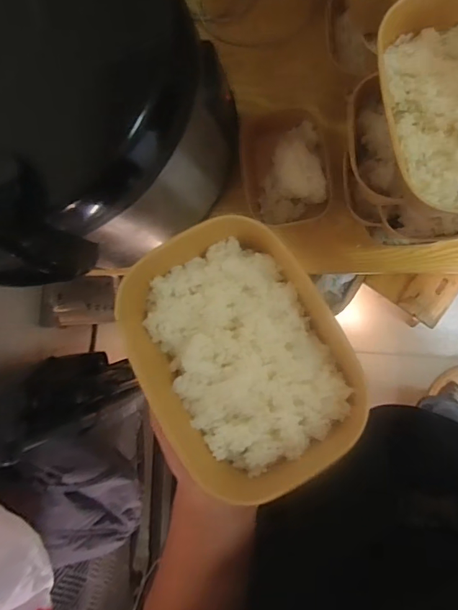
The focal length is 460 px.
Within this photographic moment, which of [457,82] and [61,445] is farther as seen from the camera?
[61,445]

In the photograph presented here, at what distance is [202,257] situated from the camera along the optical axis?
0.331 m

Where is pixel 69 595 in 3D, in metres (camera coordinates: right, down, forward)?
(-0.253, 0.465, 0.830)

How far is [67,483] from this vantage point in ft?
2.466

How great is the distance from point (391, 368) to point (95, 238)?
1.042 meters

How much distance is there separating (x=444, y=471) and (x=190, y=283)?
0.265 meters

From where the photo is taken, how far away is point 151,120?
404mm

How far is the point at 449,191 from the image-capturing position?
0.316m

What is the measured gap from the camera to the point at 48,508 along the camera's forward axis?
29.40 inches

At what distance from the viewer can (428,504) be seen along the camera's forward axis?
1.182 feet

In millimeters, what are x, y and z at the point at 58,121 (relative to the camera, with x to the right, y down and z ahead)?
(-156, -170, 418)

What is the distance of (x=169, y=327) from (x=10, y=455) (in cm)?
43.1

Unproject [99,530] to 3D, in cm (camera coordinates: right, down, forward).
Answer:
(-20.0, 35.0, 79.1)

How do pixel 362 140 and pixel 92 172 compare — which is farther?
pixel 92 172

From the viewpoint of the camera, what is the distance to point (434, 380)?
4.244ft

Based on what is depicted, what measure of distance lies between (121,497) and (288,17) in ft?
2.712

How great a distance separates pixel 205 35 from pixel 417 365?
3.394 ft

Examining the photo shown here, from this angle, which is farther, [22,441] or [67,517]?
[67,517]

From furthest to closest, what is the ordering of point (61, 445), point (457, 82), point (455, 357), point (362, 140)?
point (455, 357) → point (61, 445) → point (362, 140) → point (457, 82)

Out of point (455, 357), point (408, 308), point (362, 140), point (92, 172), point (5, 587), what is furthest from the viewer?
point (455, 357)

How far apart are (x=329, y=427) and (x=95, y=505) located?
1.964 ft

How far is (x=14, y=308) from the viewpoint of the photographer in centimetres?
93.8

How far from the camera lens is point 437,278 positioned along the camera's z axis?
3.031ft
